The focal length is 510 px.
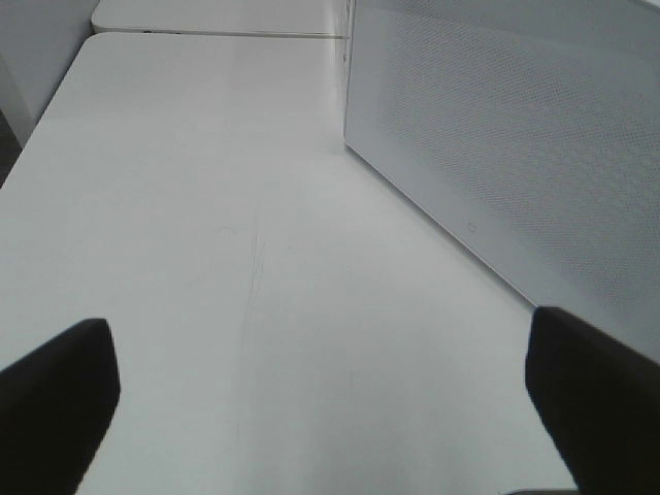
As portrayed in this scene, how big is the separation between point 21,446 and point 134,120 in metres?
0.544

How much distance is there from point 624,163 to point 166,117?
464 millimetres

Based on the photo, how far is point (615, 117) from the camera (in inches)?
11.44

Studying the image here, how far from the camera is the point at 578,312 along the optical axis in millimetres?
378

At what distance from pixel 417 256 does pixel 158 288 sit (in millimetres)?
226

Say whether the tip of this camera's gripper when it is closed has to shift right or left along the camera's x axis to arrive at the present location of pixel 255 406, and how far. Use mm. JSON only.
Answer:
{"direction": "left", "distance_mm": 52}

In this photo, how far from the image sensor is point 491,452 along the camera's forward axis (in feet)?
1.143

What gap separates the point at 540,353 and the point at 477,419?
0.276m

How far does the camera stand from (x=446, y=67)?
381mm

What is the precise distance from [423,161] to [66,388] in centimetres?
38.8

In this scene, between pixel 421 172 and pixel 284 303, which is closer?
pixel 284 303

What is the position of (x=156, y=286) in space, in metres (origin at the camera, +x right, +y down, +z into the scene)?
(-0.145, 0.052, 0.431)

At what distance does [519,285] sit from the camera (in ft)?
1.394

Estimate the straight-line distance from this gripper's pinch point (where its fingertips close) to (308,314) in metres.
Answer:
0.299

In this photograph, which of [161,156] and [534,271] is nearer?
[534,271]

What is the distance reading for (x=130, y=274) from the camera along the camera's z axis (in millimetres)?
438

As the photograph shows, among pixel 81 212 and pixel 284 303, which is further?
pixel 81 212

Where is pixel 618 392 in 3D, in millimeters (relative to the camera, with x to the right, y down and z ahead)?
(51, 29, 90)

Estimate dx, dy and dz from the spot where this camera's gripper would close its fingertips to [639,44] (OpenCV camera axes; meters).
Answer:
(0.159, -0.124, 0.142)

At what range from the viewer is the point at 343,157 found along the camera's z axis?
54.3 cm

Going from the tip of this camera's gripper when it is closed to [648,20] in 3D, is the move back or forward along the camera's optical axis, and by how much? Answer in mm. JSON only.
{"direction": "forward", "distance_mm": 133}

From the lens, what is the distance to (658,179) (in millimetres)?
285

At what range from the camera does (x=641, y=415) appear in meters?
0.083

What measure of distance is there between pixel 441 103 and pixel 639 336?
21.5 centimetres

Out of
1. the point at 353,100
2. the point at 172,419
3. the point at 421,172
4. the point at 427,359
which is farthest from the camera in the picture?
the point at 353,100

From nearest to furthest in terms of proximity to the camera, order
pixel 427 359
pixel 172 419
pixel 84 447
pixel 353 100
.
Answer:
1. pixel 84 447
2. pixel 172 419
3. pixel 427 359
4. pixel 353 100

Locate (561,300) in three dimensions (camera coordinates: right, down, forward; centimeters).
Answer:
(17.7, 5.7, 38.8)
